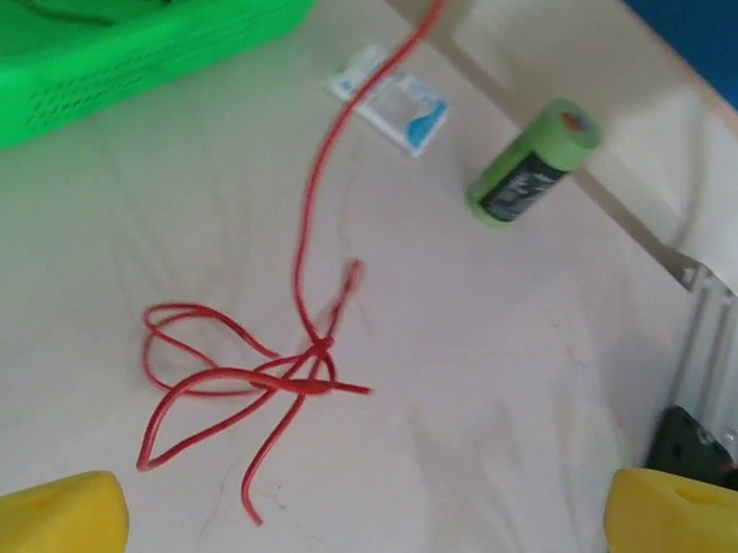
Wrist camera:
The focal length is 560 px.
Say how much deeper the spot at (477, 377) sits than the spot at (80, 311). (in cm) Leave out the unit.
10.1
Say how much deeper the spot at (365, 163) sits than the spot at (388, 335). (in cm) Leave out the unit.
6.9
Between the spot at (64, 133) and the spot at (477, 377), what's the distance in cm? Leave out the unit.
31.9
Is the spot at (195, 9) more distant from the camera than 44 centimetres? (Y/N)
N
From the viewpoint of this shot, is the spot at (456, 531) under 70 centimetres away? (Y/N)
Y
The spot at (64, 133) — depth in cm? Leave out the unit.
34.5
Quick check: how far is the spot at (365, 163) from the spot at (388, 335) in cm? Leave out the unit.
14.9
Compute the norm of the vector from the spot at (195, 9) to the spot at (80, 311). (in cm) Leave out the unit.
18.1
